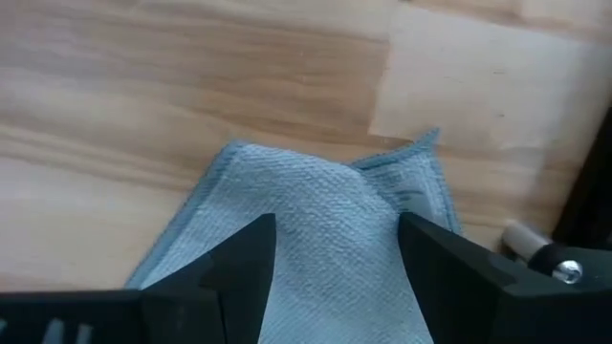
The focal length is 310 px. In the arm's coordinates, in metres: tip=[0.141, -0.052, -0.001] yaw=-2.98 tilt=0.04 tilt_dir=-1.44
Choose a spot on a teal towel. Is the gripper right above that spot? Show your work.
Teal towel: pixel (340, 300)
Going straight down, the gripper lands at: (339, 215)
Gap right in the image ≈ 0.002 m
Gap up in the image ≈ -0.039 m
Image right, in the arm's axes = (cos(yaw), sin(yaw)) = (cos(-2.98), sin(-2.98)) = (-0.987, -0.161)
Image up, in the arm's axes = (-sin(yaw), cos(yaw)) = (0.161, -0.987)
Move = gap right × image right + gap up × image up = 0.002 × (-0.987, -0.161) + (-0.039) × (0.161, -0.987) = (-0.008, 0.038) m
Target = tip + move = (0.141, -0.052) + (-0.008, 0.038) = (0.133, -0.014) m
Length of the move = √((-0.008)² + 0.038²) = 0.039 m
Lined up (within 0.02 m)? 0.039 ≥ 0.02, so no
